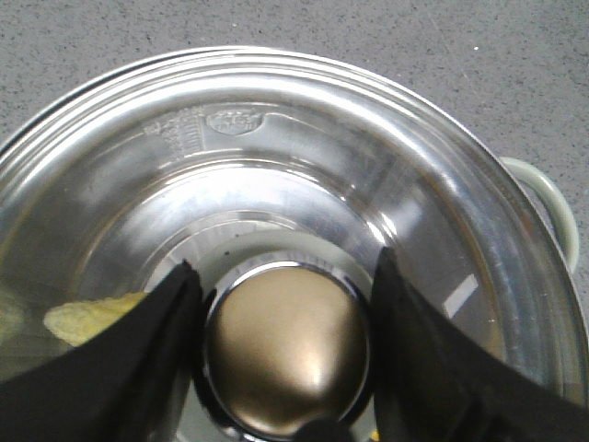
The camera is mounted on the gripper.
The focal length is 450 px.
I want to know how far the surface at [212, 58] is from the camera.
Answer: 7.5 inches.
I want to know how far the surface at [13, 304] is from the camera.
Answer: 7.2 inches.
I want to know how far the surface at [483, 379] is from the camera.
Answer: 2.9 inches.
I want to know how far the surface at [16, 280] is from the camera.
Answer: 7.2 inches.
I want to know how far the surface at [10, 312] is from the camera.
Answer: 7.2 inches.
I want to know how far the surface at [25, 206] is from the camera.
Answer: 7.0 inches.
